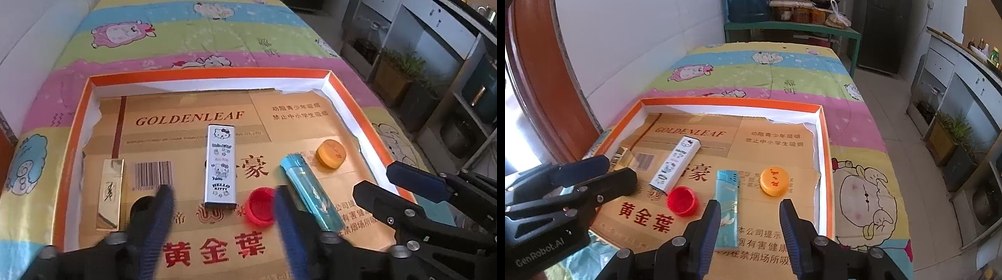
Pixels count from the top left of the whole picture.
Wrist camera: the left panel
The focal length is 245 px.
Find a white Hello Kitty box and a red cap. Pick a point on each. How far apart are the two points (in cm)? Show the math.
White Hello Kitty box: at (221, 168), depth ≈ 19.8 cm
Red cap: at (261, 206), depth ≈ 18.8 cm
Gap in the image plane ≈ 4.5 cm
Depth gap = 19.8 − 18.8 = 1.0 cm
Total distance = √(gap in the image plane² + depth gap²) = √(4.5² + 1.0²) = 4.6 cm
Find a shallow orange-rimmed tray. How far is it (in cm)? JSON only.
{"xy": [75, 133], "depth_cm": 19.0}
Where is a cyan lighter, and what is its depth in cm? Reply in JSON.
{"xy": [311, 191], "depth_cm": 19.3}
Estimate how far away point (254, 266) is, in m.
0.16
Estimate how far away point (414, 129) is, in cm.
105.1
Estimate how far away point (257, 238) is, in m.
0.17
